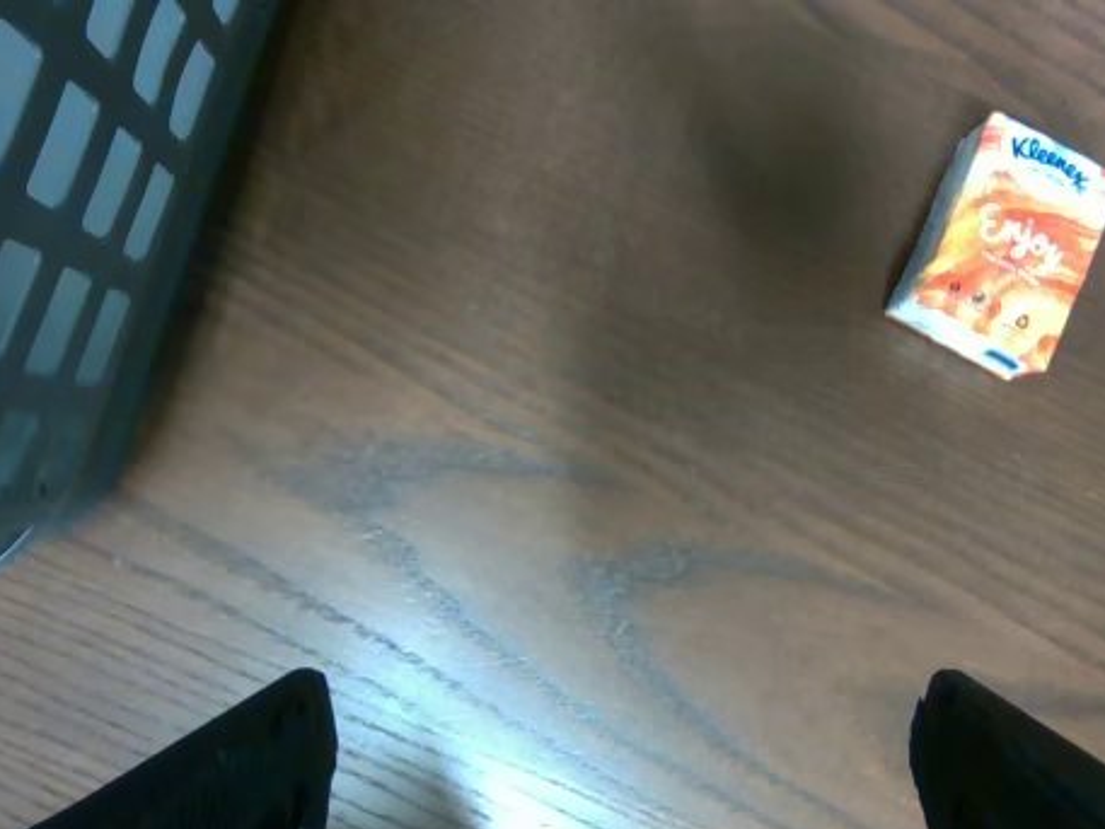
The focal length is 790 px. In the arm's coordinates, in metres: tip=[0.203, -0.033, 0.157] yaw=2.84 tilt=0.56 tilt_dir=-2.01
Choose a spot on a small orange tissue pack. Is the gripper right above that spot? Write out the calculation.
Small orange tissue pack: pixel (992, 279)
Going straight down, the gripper lands at: (573, 585)
Gap right in the picture ≈ 0.129 m
Gap up in the picture ≈ 0.099 m
Picture right, in the arm's axes = (cos(yaw), sin(yaw)) = (cos(2.84), sin(2.84)) = (-0.955, 0.297)
Picture up, in the arm's axes = (-sin(yaw), cos(yaw)) = (-0.297, -0.955)
Move = gap right * picture right + gap up * picture up = 0.129 * (-0.955, 0.297) + 0.099 * (-0.297, -0.955) = (-0.153, -0.056) m
New position = tip + move = (0.203, -0.033) + (-0.153, -0.056) = (0.050, -0.089) m
Length of the move = sqrt((-0.153)^2 + (-0.056)^2) = 0.163 m
Lined up (within 0.02 m)? 0.163 >= 0.02, so no
